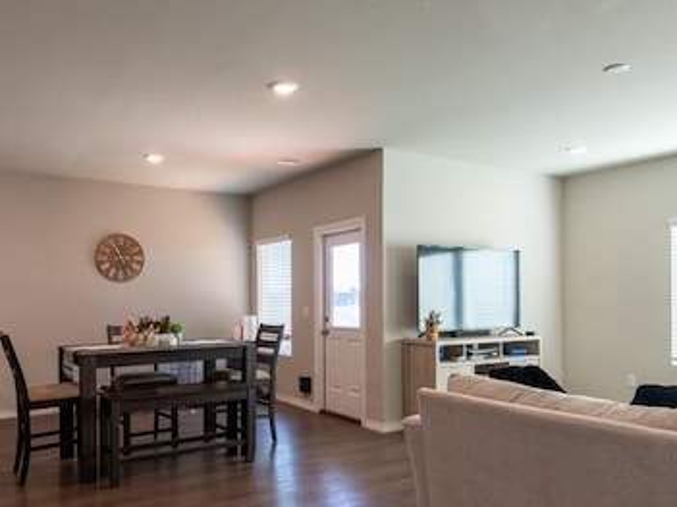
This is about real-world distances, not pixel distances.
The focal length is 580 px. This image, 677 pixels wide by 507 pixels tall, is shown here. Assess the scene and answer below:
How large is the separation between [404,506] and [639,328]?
13.5ft

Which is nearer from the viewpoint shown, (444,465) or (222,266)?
(444,465)

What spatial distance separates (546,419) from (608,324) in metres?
4.77

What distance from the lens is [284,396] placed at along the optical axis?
7062mm

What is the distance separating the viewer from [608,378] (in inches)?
264

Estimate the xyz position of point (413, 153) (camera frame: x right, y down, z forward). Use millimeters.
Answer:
(729, -978, 5857)

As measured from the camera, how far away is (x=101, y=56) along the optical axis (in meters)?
3.35

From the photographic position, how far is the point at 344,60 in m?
3.52

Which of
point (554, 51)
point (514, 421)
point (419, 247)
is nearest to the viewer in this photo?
point (514, 421)

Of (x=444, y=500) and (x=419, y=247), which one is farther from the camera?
(x=419, y=247)

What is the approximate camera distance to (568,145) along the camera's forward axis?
5.72m

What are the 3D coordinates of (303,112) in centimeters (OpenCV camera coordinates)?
(-27, -106, 446)

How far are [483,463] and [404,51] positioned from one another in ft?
7.48

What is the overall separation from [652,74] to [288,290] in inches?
175

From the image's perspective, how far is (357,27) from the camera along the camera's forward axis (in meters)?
3.10

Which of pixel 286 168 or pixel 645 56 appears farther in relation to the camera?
pixel 286 168

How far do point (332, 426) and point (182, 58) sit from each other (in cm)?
371

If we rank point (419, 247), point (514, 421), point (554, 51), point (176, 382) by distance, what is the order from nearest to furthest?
1. point (514, 421)
2. point (554, 51)
3. point (176, 382)
4. point (419, 247)

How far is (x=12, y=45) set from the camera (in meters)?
3.16

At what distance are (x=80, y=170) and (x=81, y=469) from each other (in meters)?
3.52

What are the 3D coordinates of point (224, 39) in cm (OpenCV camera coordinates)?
(-62, -115, 319)

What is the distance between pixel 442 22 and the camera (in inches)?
121

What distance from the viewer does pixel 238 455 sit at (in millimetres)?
4589
